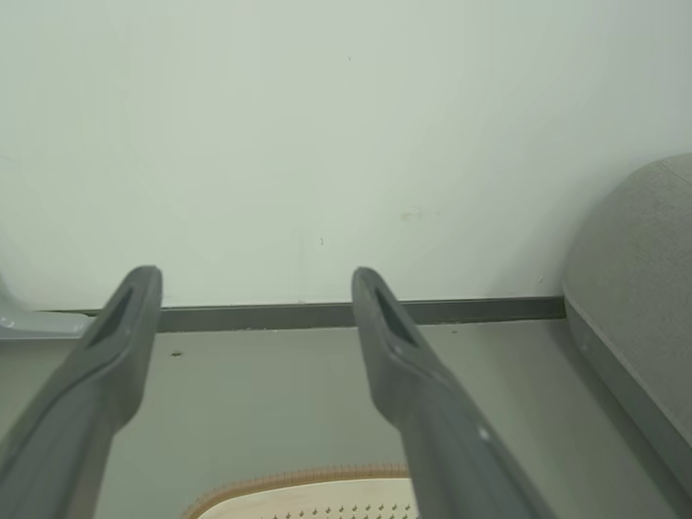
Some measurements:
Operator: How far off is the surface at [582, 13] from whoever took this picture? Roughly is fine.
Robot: 24 inches
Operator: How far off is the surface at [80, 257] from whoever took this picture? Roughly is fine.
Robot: 26 inches
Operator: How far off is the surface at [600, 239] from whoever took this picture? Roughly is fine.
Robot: 28 inches
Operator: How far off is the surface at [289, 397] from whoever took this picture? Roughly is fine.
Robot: 27 inches
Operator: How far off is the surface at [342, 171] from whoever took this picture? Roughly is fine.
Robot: 26 inches
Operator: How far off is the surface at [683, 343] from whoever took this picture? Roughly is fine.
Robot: 23 inches
